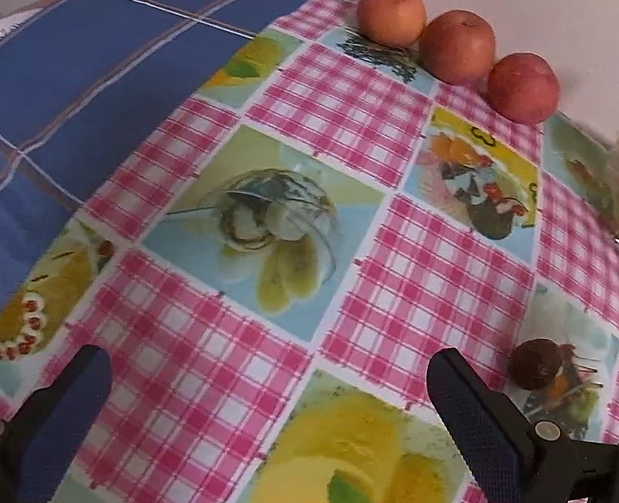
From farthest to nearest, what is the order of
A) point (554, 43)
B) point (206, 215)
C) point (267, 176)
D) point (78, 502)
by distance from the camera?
1. point (554, 43)
2. point (267, 176)
3. point (206, 215)
4. point (78, 502)

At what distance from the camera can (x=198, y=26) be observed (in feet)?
1.049

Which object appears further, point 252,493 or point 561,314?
point 561,314

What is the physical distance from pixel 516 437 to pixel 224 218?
200 millimetres

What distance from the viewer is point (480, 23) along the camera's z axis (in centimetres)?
29.5

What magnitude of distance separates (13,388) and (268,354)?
0.153m

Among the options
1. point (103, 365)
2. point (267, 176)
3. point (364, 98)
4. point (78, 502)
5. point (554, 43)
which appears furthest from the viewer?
point (554, 43)

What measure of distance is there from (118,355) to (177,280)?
5.5cm

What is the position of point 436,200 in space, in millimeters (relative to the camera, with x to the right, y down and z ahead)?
(93, -36, 264)

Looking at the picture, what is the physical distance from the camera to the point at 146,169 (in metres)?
0.236

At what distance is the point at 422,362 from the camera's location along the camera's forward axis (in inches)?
8.44

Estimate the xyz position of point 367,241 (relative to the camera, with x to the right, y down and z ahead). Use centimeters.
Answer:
(3.7, -0.6, 24.2)

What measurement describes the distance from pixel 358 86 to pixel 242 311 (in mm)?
216

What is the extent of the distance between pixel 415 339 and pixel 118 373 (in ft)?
0.563

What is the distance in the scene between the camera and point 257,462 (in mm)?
174

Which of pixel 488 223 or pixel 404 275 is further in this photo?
pixel 488 223

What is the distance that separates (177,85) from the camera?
0.907 feet

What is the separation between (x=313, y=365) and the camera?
0.202 metres

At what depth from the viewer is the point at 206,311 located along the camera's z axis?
0.669ft

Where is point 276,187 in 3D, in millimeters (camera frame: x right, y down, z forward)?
(-21, -42, 247)

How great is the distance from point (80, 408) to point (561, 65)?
1.666ft

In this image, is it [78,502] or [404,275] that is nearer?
[78,502]

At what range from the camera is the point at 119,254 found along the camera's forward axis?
0.207 m
